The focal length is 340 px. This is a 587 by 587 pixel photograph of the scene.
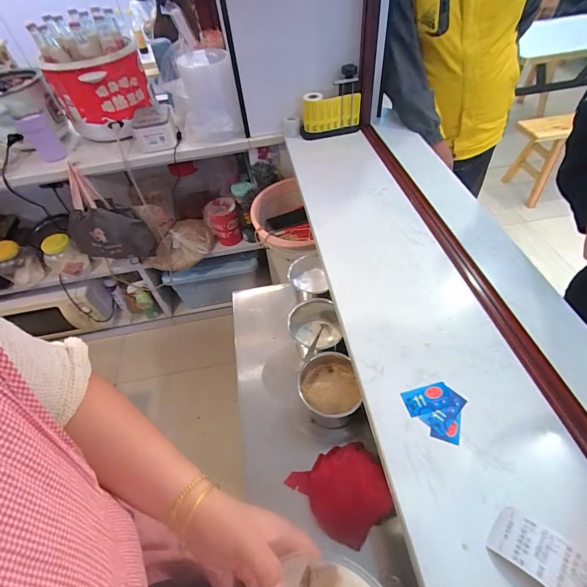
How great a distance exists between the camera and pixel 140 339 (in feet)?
5.07

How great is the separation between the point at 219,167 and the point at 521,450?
3.602 ft

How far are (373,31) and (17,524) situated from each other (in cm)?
101.2

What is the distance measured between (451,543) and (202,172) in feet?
3.88

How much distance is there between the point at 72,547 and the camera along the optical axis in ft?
0.62

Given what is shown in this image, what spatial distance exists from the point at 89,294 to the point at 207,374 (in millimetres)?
574

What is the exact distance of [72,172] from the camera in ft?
3.00

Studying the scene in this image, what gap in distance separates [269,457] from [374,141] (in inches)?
31.97

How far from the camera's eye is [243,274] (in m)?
1.44

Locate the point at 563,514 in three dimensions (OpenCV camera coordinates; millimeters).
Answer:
(313, 256, 391)

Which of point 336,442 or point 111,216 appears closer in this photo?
point 336,442

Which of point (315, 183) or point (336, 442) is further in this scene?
point (315, 183)

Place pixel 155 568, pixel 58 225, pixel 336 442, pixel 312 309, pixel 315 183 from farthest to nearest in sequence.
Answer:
pixel 58 225 → pixel 315 183 → pixel 312 309 → pixel 336 442 → pixel 155 568

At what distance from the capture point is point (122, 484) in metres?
0.33

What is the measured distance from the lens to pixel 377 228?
71.5cm

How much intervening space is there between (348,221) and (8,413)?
0.66m

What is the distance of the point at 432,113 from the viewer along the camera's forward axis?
2.887 feet

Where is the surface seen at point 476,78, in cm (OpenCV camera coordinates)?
(45.3, -53.2, 82.6)

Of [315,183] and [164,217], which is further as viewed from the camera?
[164,217]

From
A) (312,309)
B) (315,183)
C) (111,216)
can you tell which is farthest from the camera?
(111,216)

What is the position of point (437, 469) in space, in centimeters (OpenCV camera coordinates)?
(18.7, 22.8, 43.6)

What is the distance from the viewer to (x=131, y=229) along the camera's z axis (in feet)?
3.41

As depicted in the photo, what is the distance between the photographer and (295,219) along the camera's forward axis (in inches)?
40.74
